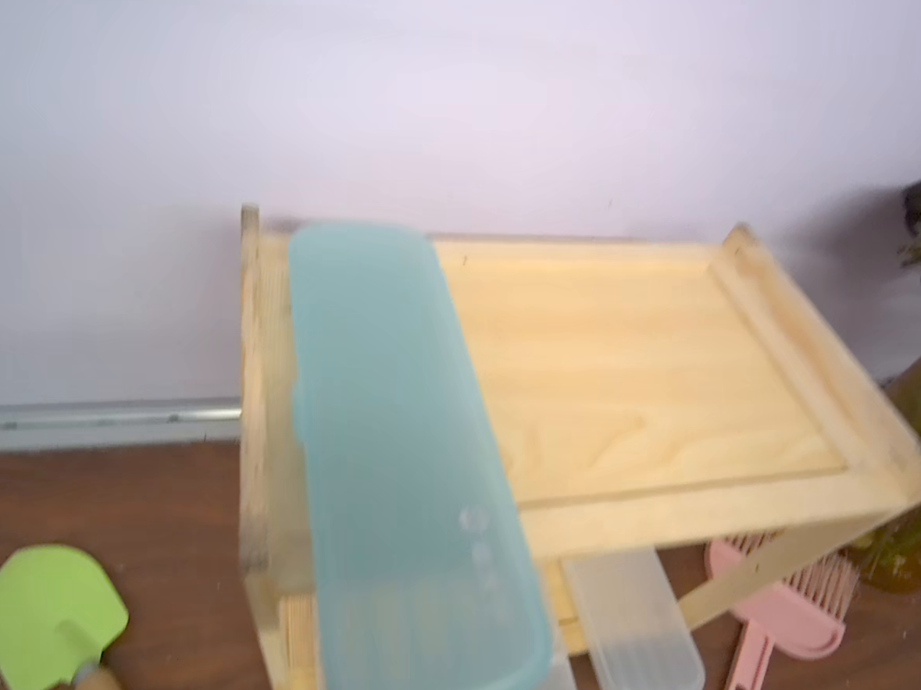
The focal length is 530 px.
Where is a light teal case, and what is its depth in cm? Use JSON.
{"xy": [434, 634], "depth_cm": 15.6}
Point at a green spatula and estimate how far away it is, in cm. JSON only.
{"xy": [54, 612], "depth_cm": 34.9}
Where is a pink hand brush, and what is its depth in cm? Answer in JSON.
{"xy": [794, 615], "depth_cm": 43.6}
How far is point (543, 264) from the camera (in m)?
0.283
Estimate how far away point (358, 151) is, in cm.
32.5
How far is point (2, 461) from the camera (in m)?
0.406
